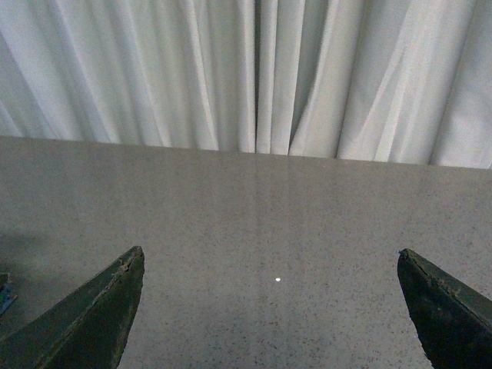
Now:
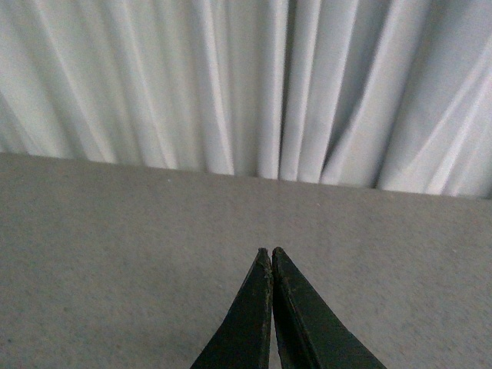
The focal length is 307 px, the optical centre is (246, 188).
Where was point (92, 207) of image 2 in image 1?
[101, 174]
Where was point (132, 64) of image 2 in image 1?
[134, 58]
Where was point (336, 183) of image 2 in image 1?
[301, 154]
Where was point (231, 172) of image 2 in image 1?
[216, 148]
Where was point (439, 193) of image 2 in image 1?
[386, 159]
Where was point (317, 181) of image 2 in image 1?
[286, 153]
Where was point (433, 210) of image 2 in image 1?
[378, 172]
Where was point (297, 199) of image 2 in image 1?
[269, 166]
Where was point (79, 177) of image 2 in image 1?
[89, 154]
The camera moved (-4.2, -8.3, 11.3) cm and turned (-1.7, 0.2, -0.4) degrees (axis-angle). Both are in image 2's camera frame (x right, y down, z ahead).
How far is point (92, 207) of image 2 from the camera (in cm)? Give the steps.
Same point in image 1: (101, 174)
Lens distortion: small
Without the rotation = (101, 174) rotated by (1.7, -0.2, 0.4) degrees = (100, 164)
Shift in y = 164 - 207 = -43 px
Pixels from centre = 164 - 188 = -24 px
Depth = (focal length × move down - pixels from centre × move ahead) / shift = (307 × (-8.3) - (-24) × 11.3) / (-43) = (-2548.1 - (-271.2)) / (-43) = -2276.9 / (-43) = 53.0 cm
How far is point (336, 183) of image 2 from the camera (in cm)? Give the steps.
Same point in image 1: (301, 154)
Lens distortion: small
Without the rotation = (301, 154) rotated by (1.7, -0.2, 0.4) degrees = (300, 145)
Shift in y = 145 - 183 = -38 px
Pixels from centre = 145 - 188 = -43 px
Depth = (focal length × move down - pixels from centre × move ahead) / shift = (307 × (-8.3) - (-43) × 11.3) / (-38) = (-2548.1 - (-485.9)) / (-38) = -2062.2 / (-38) = 54.3 cm
